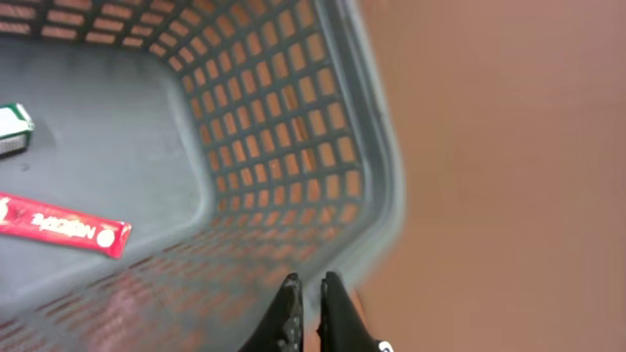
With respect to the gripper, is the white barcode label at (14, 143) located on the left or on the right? Left for the white barcode label at (14, 143).
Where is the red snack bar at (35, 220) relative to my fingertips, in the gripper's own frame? Shift 224 millimeters to the left, 71 millimeters down and 141 millimeters forward.
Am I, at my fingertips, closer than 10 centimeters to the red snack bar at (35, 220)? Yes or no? No
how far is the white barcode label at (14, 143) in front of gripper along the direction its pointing Approximately 165 millimeters.
